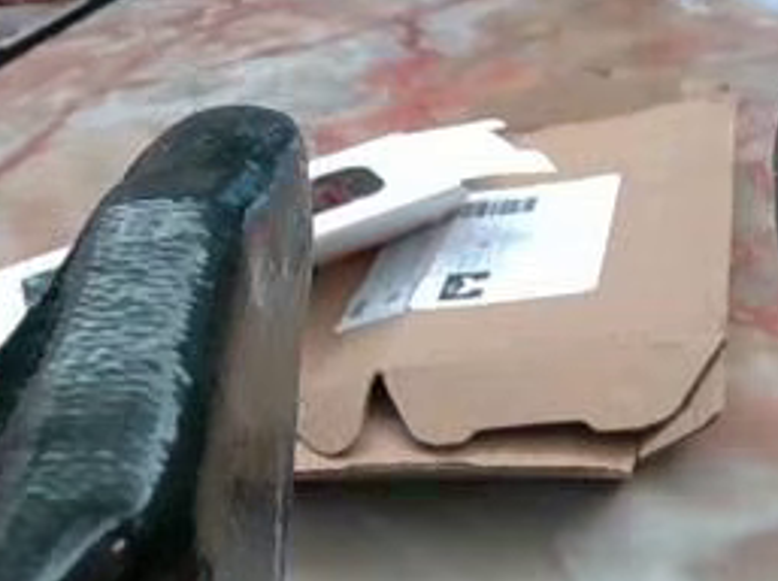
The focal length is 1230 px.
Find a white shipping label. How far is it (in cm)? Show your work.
Position in the image: (522, 243)
Edges: (373, 268), (609, 230)
Apparent span = √((609 - 373)² + (268 - 230)²) = 239 px
Physical span ≈ 9.0 cm
Depth = focal length · physical span / apparent span = 1230 · 9.0 / 239 = 46.3 cm
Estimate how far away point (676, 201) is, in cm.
46.4
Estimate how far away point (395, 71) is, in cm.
75.0
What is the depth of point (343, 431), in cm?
37.1
